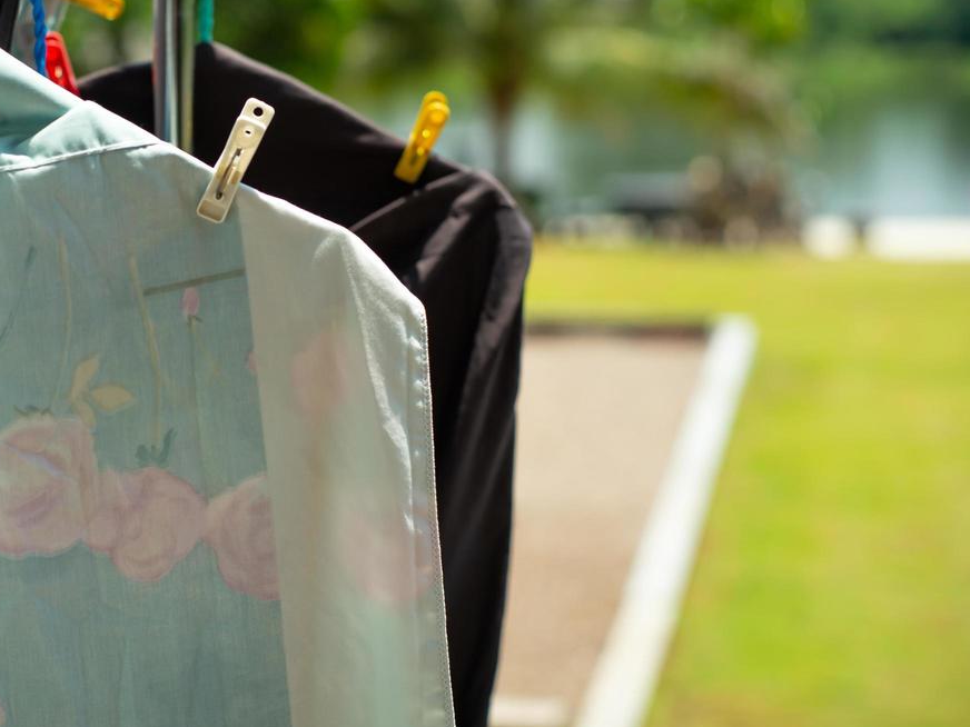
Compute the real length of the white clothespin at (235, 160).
2.4 inches

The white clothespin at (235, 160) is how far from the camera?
41.4 inches

